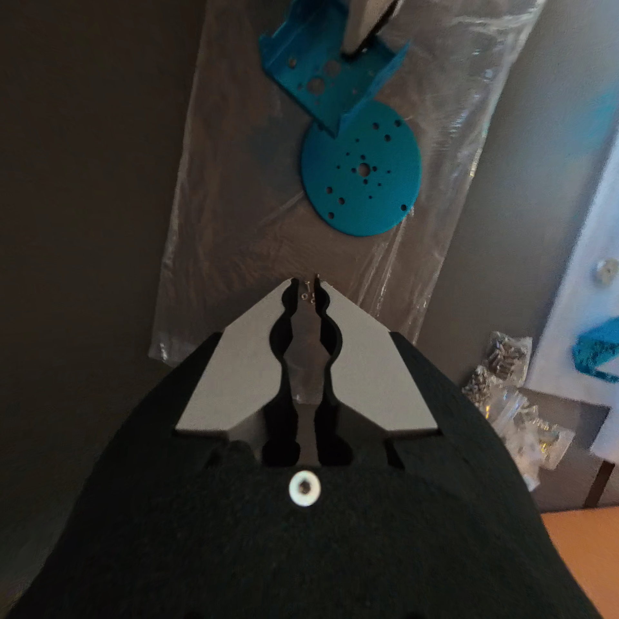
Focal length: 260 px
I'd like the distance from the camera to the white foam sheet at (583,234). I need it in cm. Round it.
21 centimetres
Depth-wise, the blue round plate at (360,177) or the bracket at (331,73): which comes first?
the bracket
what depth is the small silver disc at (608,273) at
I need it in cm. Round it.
21 centimetres
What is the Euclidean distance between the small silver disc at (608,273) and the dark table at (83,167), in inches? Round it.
14 inches
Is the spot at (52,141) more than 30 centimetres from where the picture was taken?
no
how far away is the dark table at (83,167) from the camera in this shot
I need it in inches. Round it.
5 inches
